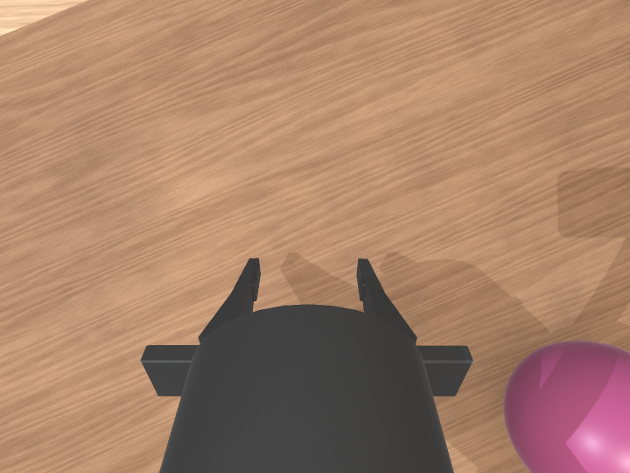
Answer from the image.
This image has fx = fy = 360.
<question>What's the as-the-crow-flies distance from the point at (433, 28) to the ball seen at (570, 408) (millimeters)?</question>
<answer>165 mm.</answer>
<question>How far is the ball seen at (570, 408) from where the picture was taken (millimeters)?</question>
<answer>133 mm.</answer>
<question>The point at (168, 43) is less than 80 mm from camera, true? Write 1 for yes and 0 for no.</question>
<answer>0</answer>
